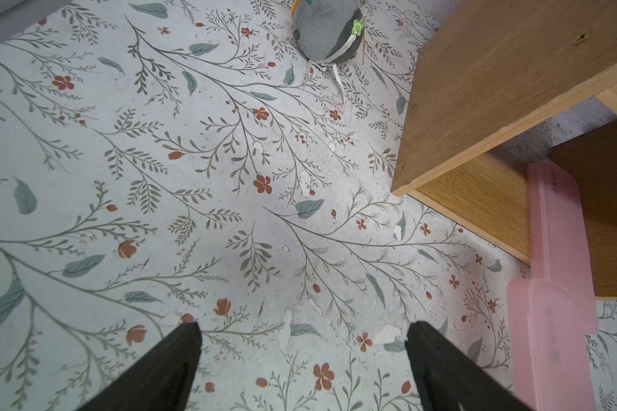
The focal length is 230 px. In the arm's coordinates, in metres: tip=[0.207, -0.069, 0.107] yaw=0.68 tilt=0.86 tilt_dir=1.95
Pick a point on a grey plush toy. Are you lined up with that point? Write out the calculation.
Grey plush toy: pixel (329, 30)
Going straight down, the gripper lands at: (269, 312)
Error right in the picture ≈ 0.039 m
Error up in the picture ≈ 0.253 m
Picture right, in the arm's axes = (cos(yaw), sin(yaw)) = (cos(0.68), sin(0.68)) = (0.778, 0.629)
Picture up, in the arm's axes = (-sin(yaw), cos(yaw)) = (-0.629, 0.778)
Move = error right × picture right + error up × picture up = 0.039 × (0.778, 0.629) + 0.253 × (-0.629, 0.778) = (-0.129, 0.221) m
Target = tip + move = (0.207, -0.069) + (-0.129, 0.221) = (0.078, 0.152) m
Length of the move = √((-0.129)² + 0.221²) = 0.256 m
Lined up (within 0.02 m)? 0.256 ≥ 0.02, so no
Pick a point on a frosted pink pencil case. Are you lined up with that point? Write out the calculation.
Frosted pink pencil case: pixel (558, 236)
Going straight down, the gripper lands at: (269, 312)
Error right in the picture ≈ 0.354 m
Error up in the picture ≈ 0.077 m
Picture right, in the arm's axes = (cos(yaw), sin(yaw)) = (cos(0.68), sin(0.68)) = (0.778, 0.629)
Picture up, in the arm's axes = (-sin(yaw), cos(yaw)) = (-0.629, 0.778)
Move = error right × picture right + error up × picture up = 0.354 × (0.778, 0.629) + 0.077 × (-0.629, 0.778) = (0.227, 0.283) m
Target = tip + move = (0.207, -0.069) + (0.227, 0.283) = (0.434, 0.214) m
Length of the move = √(0.227² + 0.283²) = 0.363 m
Lined up (within 0.02 m)? 0.363 ≥ 0.02, so no
